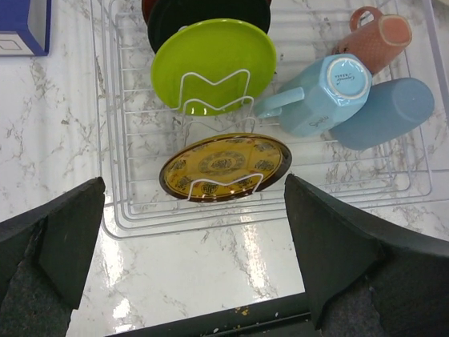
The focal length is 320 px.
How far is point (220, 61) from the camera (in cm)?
36.3
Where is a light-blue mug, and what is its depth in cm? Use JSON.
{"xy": [329, 92], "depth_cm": 32.2}
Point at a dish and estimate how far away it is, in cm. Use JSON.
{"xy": [222, 158], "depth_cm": 35.7}
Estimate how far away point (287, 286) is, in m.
0.423
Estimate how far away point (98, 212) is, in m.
0.139
